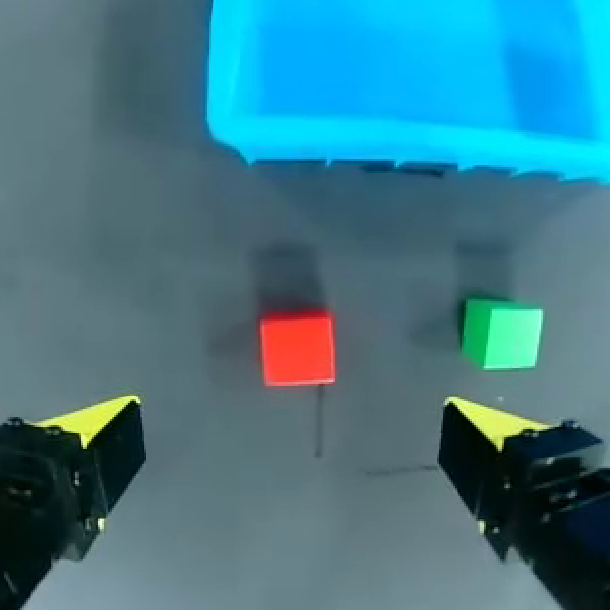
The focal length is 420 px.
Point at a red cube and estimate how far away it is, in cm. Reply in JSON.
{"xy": [296, 347], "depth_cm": 17.2}
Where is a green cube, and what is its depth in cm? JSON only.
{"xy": [502, 331], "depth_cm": 16.8}
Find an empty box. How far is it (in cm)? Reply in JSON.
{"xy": [441, 18], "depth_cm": 19.2}
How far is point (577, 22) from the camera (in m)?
0.19
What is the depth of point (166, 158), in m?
0.20
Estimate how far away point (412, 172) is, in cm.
19.7
